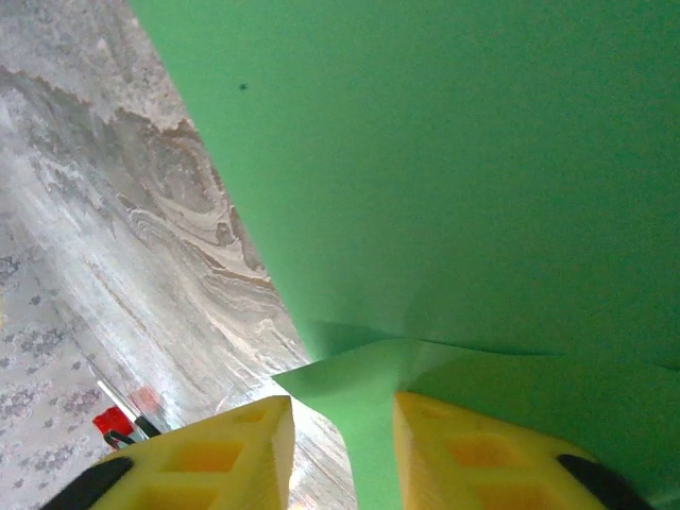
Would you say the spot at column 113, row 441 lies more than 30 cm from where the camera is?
Yes.

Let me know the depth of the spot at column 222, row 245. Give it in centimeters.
Its depth is about 11.8 cm.

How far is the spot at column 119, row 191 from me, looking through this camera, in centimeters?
15.5 cm, roughly.

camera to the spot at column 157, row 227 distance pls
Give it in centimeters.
I'd estimate 14.6 cm.

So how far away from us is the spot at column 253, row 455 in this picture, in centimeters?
Around 6.4 cm.

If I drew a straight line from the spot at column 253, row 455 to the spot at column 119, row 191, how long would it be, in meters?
~0.127 m

